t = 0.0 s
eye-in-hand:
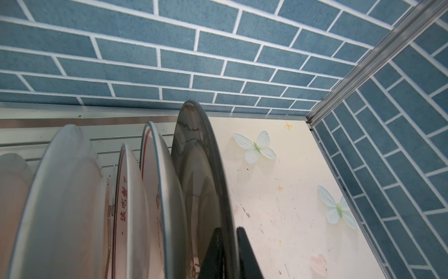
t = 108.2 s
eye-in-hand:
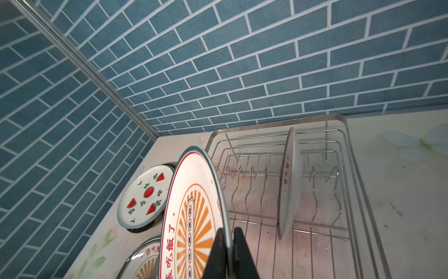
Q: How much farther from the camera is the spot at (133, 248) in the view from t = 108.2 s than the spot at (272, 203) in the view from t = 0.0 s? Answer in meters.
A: 0.123m
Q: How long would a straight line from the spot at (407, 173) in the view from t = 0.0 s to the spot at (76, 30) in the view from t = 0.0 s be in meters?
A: 0.677m
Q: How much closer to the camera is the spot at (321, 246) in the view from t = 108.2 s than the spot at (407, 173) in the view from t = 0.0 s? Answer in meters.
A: 0.068m
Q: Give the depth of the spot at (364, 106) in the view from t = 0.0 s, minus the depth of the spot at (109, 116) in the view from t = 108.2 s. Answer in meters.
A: -0.249m
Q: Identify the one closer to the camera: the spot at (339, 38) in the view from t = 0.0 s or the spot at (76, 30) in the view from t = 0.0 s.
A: The spot at (76, 30) in the view from t = 0.0 s
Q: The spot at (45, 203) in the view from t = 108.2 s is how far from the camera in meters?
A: 0.509m
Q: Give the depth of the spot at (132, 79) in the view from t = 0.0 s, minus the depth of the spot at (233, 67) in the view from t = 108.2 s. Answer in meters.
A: -0.135m
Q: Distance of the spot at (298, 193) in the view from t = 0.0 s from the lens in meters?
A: 0.369m
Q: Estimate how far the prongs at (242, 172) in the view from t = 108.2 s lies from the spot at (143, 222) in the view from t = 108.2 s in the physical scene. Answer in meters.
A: 0.317m
